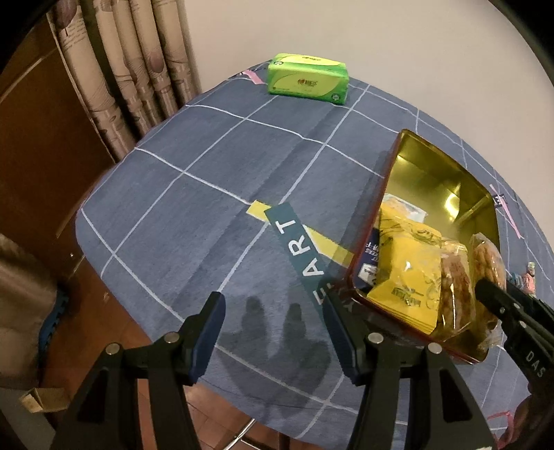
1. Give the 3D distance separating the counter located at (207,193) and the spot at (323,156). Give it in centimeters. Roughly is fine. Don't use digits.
fourteen centimetres
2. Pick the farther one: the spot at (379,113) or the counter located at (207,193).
the spot at (379,113)
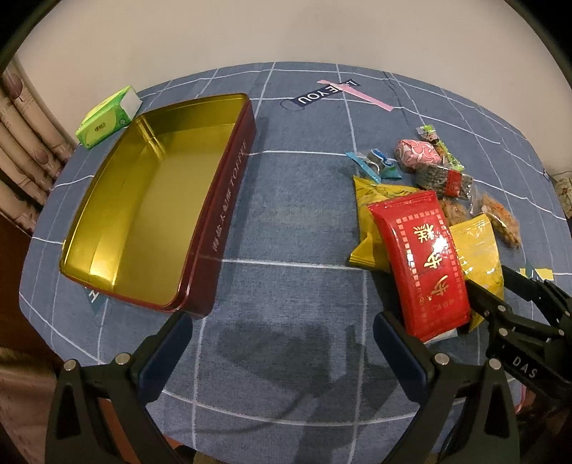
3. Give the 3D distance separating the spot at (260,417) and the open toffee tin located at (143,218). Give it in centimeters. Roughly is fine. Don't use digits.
twenty-two centimetres
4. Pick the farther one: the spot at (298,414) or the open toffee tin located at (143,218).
the open toffee tin located at (143,218)
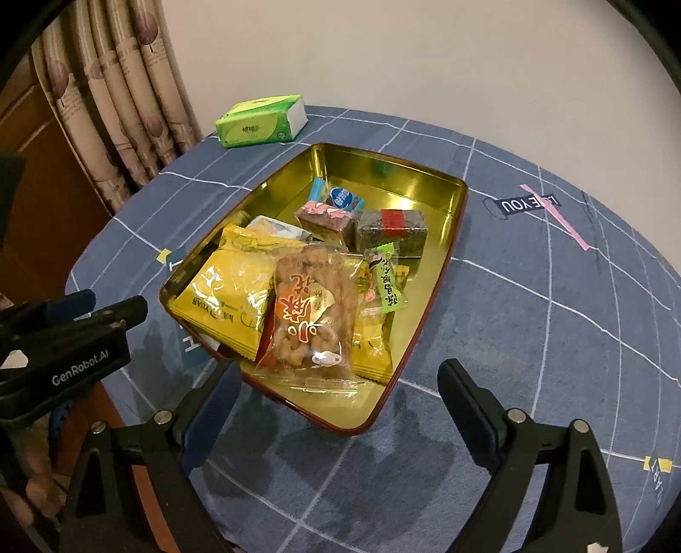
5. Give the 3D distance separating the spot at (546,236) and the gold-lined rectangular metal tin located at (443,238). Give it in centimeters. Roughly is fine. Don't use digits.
fifteen centimetres
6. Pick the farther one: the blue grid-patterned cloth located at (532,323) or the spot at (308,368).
the blue grid-patterned cloth located at (532,323)
